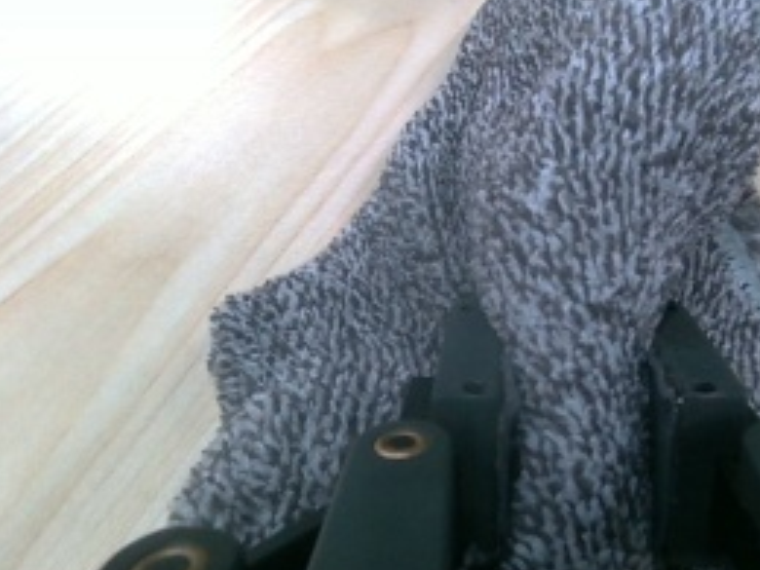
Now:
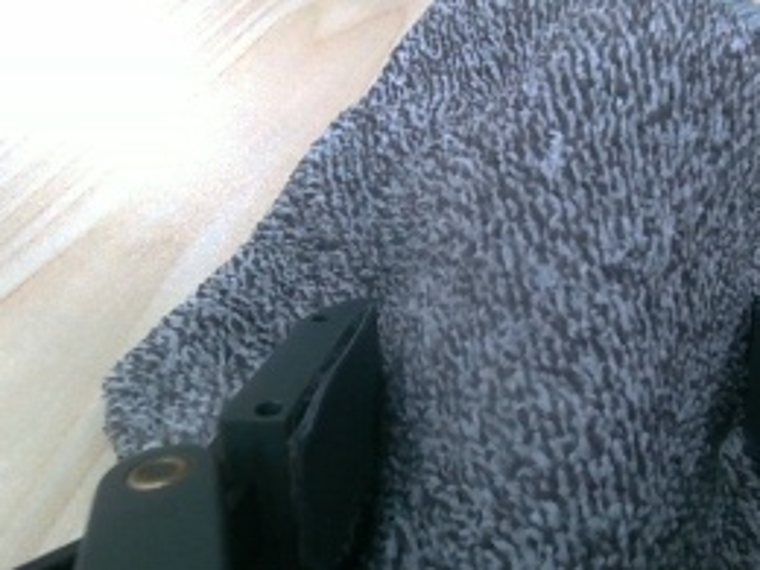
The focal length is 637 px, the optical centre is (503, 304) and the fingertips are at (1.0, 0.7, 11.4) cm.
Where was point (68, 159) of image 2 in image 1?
[70, 161]
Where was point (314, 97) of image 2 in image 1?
[316, 115]
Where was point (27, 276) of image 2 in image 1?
[23, 283]
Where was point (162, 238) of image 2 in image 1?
[156, 252]
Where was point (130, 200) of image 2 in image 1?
[127, 210]
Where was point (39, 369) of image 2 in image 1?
[30, 380]
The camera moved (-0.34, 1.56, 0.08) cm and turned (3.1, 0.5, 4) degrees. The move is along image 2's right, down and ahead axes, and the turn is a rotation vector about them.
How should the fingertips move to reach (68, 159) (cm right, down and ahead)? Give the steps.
In image 1: (70, 161)
Lens distortion: small
Without the rotation = (70, 161) rotated by (-3.1, -0.5, -4) degrees = (58, 227)
Disparity in y = 227 - 159 = 68 px
Pixels from centre = 227 - 304 = -77 px
Depth = (focal length * move down - pixels from centre * move ahead) / disparity = (637 * 1.56 - (-77) * 0.08) / 68 = (993.72 - (-6.16)) / 68 = 999.88 / 68 = 14.7 cm
Right of the camera: about -10.2 cm
Down from the camera: about -3.4 cm
Offset = (right, down, depth) - fingertips = (-10.2, -3.4, 14.7) - (1.0, 0.7, 11.4) = (-11.2, -4.1, 3.3) cm
Between the fingers? no
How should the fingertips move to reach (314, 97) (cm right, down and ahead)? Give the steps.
In image 1: (316, 115)
Lens distortion: small
Without the rotation = (316, 115) rotated by (-3.1, -0.5, -4) degrees = (301, 165)
Disparity in y = 165 - 97 = 68 px
Pixels from centre = 165 - 304 = -139 px
Depth = (focal length * move down - pixels from centre * move ahead) / disparity = (637 * 1.56 - (-139) * 0.08) / 68 = (993.72 - (-11.12)) / 68 = 1004.84 / 68 = 14.8 cm
Right of the camera = (x - centre x) * depth / focal length = (314 - 503) * 14.8 / 637 = -4.4 cm
Down from the camera = (y - centre y) * depth / focal length = (97 - 304) * 14.8 / 637 = -4.8 cm
Offset = (right, down, depth) - fingertips = (-4.4, -4.8, 14.8) - (1.0, 0.7, 11.4) = (-5.4, -5.5, 3.4) cm
Between the fingers? no
